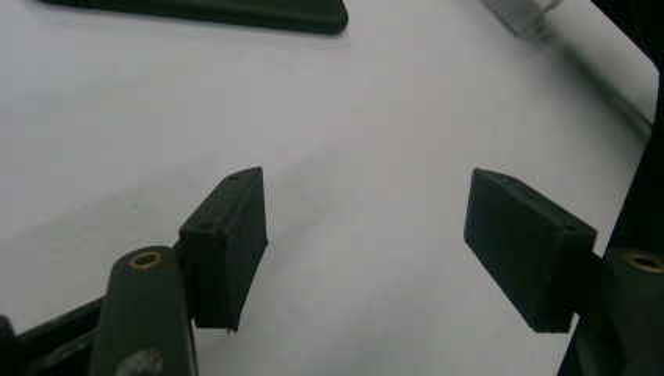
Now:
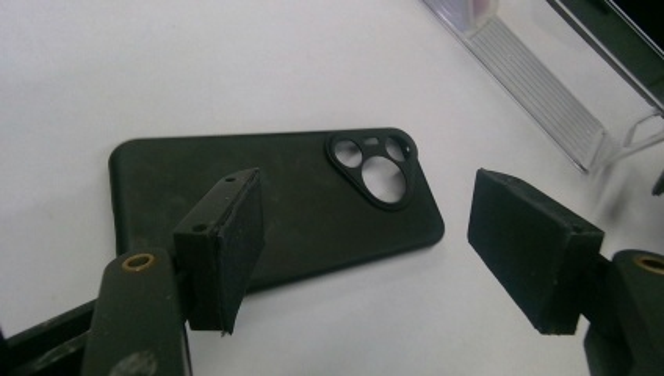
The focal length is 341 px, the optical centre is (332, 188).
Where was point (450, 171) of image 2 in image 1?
out of view
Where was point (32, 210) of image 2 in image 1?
out of view
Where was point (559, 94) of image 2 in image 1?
out of view
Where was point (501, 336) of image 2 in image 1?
[399, 115]
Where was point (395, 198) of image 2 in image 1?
out of view
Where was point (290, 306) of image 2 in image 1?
[184, 35]
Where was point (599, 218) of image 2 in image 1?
[523, 70]
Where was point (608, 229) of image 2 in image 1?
[532, 80]
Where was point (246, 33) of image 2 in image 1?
out of view
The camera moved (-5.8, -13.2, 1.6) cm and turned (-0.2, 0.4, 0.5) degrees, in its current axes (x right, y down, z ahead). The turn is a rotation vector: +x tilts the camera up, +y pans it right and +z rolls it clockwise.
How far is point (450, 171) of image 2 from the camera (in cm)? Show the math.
In image 1: out of view, so can't triangulate
Estimated depth ~ 23.5 cm
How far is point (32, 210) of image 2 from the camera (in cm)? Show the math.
In image 1: out of view, so can't triangulate
Estimated depth ~ 13.2 cm
